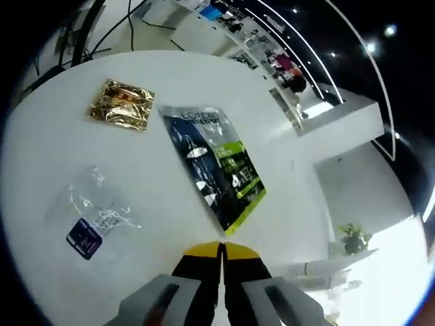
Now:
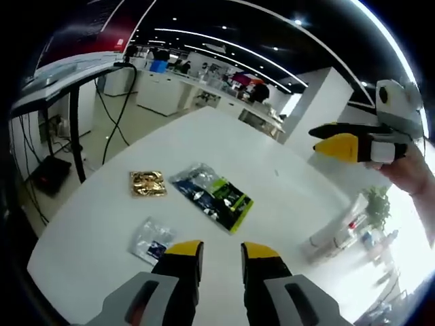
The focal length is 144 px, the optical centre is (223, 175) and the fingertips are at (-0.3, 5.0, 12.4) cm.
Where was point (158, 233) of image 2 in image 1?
[98, 205]
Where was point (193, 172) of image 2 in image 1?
[203, 114]
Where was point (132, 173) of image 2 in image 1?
[111, 82]
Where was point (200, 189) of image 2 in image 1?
[203, 144]
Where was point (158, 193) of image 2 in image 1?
[130, 125]
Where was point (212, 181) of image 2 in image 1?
[225, 140]
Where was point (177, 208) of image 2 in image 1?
[154, 163]
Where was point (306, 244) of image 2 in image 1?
[299, 268]
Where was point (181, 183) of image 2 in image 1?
[178, 121]
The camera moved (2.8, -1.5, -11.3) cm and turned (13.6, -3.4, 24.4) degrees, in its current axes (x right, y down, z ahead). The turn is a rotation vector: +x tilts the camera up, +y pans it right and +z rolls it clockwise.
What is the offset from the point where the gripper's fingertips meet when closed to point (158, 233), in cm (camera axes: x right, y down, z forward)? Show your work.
Same point in image 1: (98, 205)
Lens distortion: large, but it mostly cancels out here
Corrected for the turn = (98, 205) rotated by (-13.6, 3.4, -24.4) degrees = (130, 293)
Disparity in y = 293 - 233 = 60 px
Pixels from centre = 293 - 175 = 118 px
Depth = (focal length * move down - pixels from centre * move ahead) / disparity = (144 * (-1.5) - 118 * (-11.3)) / 60 = (-216 - (-1333.4)) / 60 = 1117.4 / 60 = 18.6 cm
Right of the camera: about -9.8 cm
Down from the camera: about 8.6 cm
From the fingertips = (right, down, depth) - fingertips = (-9.8, 8.6, 18.6) - (-0.3, 5.0, 12.4) = (-9.5, 3.6, 6.2) cm
Would the fingertips close on that exact spot? no
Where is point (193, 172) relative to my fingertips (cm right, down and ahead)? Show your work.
Same point in image 1: (203, 114)
Lens distortion: too large to triangulate
Depth: about 31.3 cm
Right of the camera: about -6.6 cm
Down from the camera: about -0.8 cm
From the fingertips = (right, down, depth) - fingertips = (-6.6, -0.8, 31.3) - (-0.3, 5.0, 12.4) = (-6.3, -5.8, 18.9) cm
Would the fingertips close on that exact spot? no
